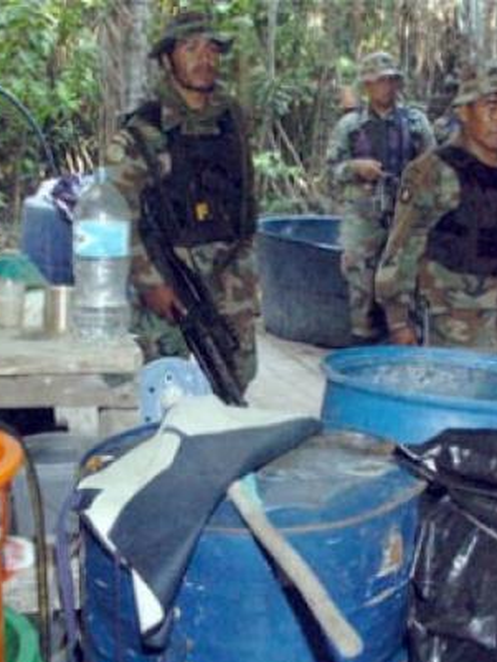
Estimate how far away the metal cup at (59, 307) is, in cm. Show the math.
Opposite edges: (58, 285), (55, 335)
Real size ≈ 14.0 cm
Size in pixels = √((58 - 55)² + (335 - 285)²) = 50 px
Focal length ≈ 1010 px
Distance = focal length × real size / size in pixels = 1010 × 14.0 / 50 = 282.8 cm
